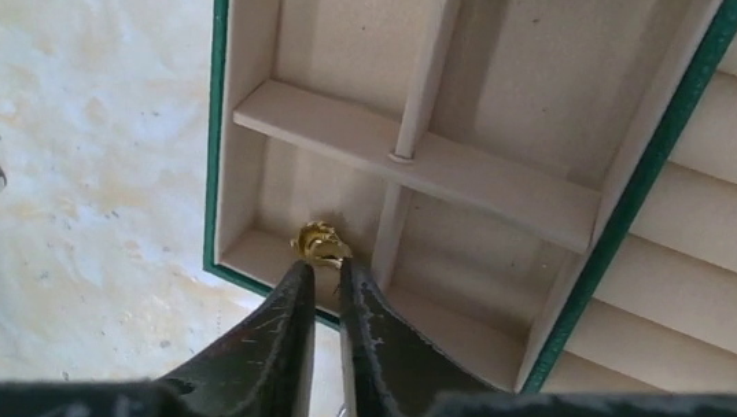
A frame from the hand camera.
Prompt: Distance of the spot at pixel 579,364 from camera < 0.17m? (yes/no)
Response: Yes

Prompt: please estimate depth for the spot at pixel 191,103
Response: Approximately 0.164m

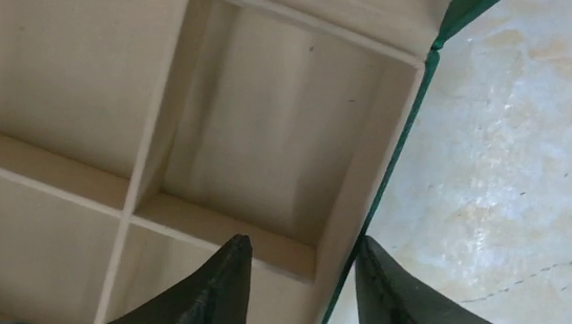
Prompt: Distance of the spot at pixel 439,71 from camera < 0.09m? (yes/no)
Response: No

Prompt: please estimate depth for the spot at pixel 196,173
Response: Approximately 0.189m

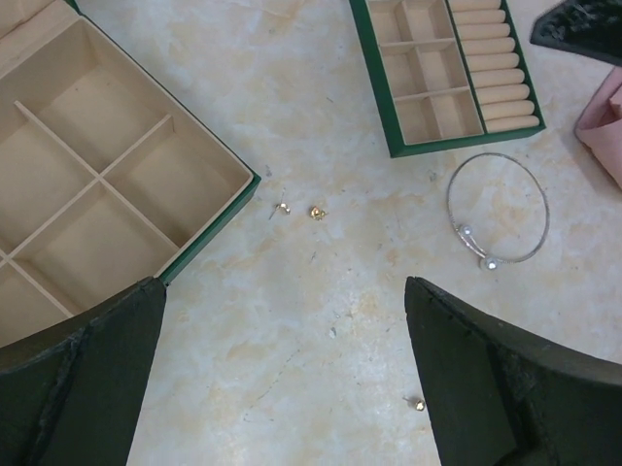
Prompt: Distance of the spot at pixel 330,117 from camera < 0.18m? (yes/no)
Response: No

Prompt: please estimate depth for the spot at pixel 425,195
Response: Approximately 0.393m

